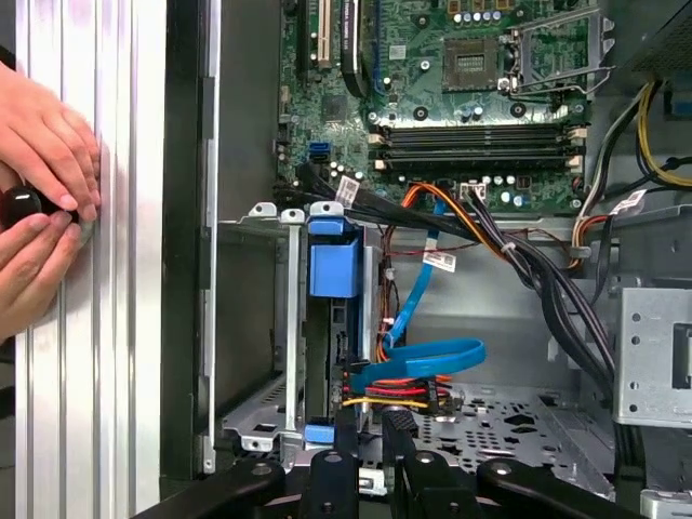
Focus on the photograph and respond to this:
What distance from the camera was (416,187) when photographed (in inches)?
12.46

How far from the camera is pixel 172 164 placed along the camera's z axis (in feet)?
0.71

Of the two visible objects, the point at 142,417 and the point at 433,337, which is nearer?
the point at 433,337

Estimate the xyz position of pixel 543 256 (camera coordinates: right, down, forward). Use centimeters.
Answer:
(13.0, -0.5, 27.8)

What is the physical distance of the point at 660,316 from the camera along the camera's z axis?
186mm

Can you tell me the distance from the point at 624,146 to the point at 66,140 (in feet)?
1.56

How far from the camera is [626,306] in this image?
18.8 centimetres

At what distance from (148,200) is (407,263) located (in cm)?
25.5

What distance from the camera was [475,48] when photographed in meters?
0.34

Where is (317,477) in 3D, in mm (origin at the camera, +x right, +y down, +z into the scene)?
(-6, 52, 103)

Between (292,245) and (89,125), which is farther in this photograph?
(89,125)

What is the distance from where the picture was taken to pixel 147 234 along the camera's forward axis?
0.41 meters

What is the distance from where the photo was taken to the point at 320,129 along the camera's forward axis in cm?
36.2

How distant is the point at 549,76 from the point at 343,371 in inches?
10.51

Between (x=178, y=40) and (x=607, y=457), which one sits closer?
(x=178, y=40)

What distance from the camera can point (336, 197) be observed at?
0.29m

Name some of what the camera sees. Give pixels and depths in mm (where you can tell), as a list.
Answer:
- disk [332,260]: 217 mm
- flat blue cable [433,357]

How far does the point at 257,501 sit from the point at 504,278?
300 mm
